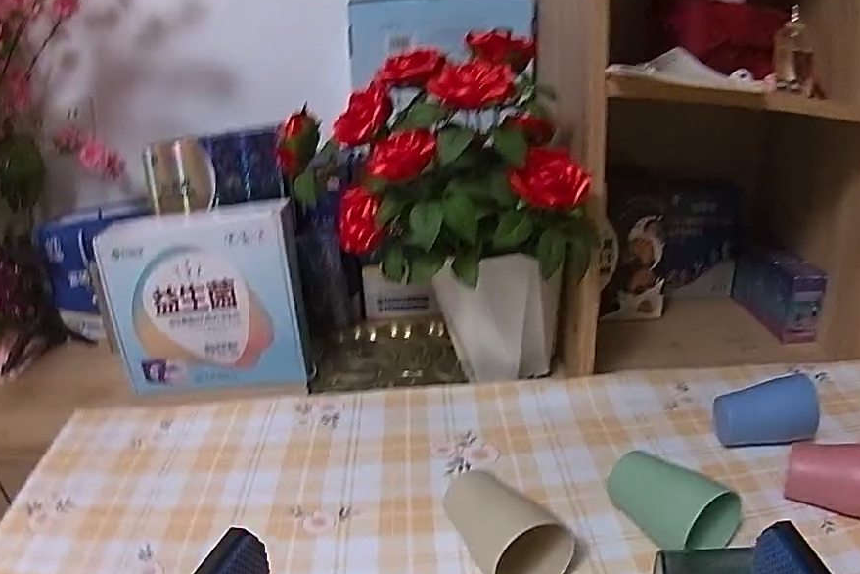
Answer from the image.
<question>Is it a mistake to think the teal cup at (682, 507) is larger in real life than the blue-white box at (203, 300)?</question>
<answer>yes</answer>
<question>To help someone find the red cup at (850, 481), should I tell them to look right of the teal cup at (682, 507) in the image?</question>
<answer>yes</answer>
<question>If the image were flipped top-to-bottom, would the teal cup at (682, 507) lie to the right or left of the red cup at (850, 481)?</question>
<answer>left</answer>
